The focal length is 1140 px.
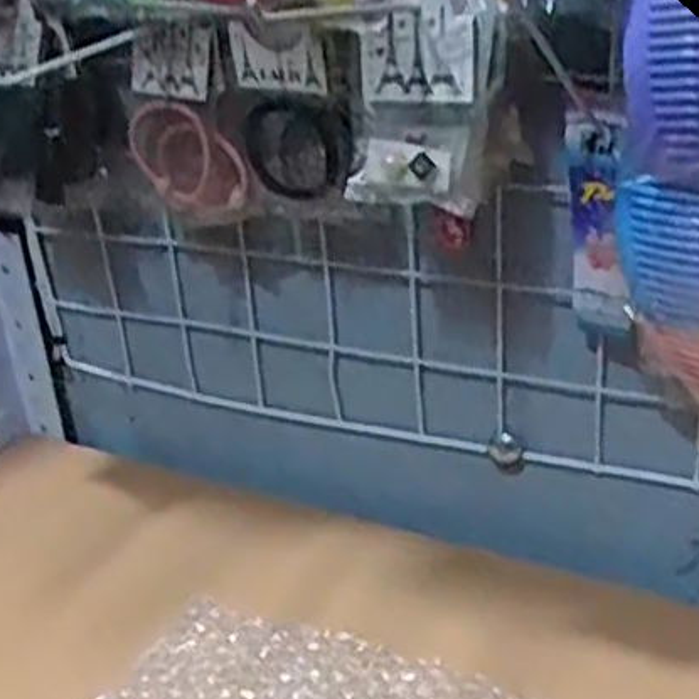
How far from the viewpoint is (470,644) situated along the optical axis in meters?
0.551

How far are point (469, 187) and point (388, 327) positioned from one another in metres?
0.142

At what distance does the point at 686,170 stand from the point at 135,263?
0.355 meters

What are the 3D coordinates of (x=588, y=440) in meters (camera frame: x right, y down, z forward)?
(0.119, 0.045, 0.567)

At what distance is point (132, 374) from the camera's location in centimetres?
70.7

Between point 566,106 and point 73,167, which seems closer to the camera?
point 566,106

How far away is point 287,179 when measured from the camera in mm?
549

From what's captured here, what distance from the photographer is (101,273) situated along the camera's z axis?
0.689 m

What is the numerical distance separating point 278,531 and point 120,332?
15.8 centimetres

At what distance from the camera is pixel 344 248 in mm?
582

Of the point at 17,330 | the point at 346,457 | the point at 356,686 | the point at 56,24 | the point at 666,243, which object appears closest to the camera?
the point at 666,243

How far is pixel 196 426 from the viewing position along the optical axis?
27.73 inches

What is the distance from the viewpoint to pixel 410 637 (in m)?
0.556

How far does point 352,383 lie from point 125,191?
0.162m

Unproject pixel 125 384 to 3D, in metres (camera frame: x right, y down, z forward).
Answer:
(-0.139, 0.022, 0.712)

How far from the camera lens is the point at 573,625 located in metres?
0.559

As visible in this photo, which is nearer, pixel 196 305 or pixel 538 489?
pixel 538 489

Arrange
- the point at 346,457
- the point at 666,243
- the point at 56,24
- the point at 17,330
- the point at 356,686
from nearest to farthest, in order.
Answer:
the point at 666,243 < the point at 356,686 < the point at 56,24 < the point at 346,457 < the point at 17,330

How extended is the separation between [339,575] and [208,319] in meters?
0.170

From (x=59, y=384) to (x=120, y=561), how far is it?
0.496 ft

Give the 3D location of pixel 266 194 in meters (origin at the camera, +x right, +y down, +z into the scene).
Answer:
(-0.040, -0.075, 0.554)

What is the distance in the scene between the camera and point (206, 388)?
2.254ft

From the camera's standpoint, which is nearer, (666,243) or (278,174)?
(666,243)
